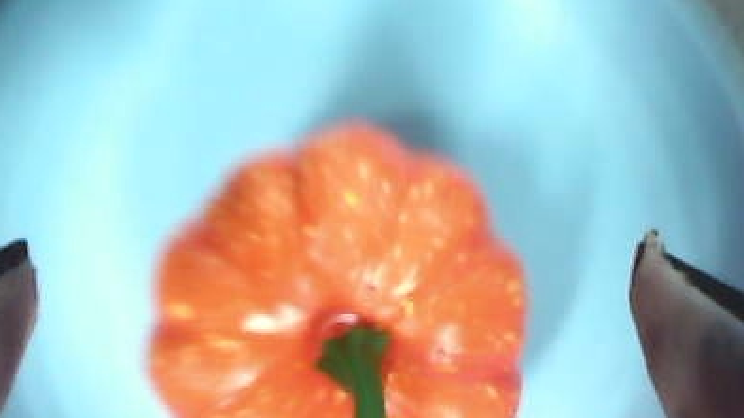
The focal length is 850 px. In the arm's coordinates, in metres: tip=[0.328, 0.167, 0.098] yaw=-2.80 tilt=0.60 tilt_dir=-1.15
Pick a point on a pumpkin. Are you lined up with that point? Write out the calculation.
Pumpkin: pixel (345, 286)
Where the gripper would land if lowered vertically: (342, 269)
Gap right in the picture ≈ 0.000 m
Gap up in the picture ≈ -0.002 m
Picture right, in the arm's axes = (cos(yaw), sin(yaw)) = (cos(-2.80), sin(-2.80)) = (-0.942, -0.335)
Picture up, in the arm's axes = (-sin(yaw), cos(yaw)) = (0.335, -0.942)
Move = gap right · picture right + gap up · picture up = 0.000 · (-0.942, -0.335) + (-0.002) · (0.335, -0.942) = (-0.001, 0.002) m
New position = tip + move = (0.328, 0.167) + (-0.001, 0.002) = (0.327, 0.169) m
Length of the move = √((-0.001)² + 0.002²) = 0.002 m
Lined up (within 0.02 m)? 0.002 < 0.02, so yes
